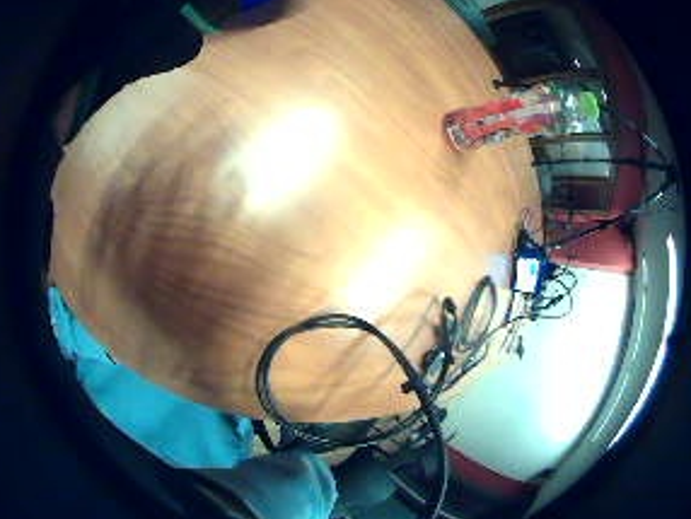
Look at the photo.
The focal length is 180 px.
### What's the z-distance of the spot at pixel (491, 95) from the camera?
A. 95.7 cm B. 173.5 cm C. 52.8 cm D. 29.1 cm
D. 29.1 cm

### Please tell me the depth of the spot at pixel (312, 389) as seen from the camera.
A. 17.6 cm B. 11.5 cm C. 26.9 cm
A. 17.6 cm

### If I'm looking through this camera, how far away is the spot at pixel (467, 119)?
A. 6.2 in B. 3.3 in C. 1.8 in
A. 6.2 in

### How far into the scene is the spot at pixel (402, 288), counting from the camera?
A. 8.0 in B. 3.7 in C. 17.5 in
A. 8.0 in

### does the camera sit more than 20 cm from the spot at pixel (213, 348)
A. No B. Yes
A. No

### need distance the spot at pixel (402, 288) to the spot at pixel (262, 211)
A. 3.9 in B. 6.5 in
B. 6.5 in

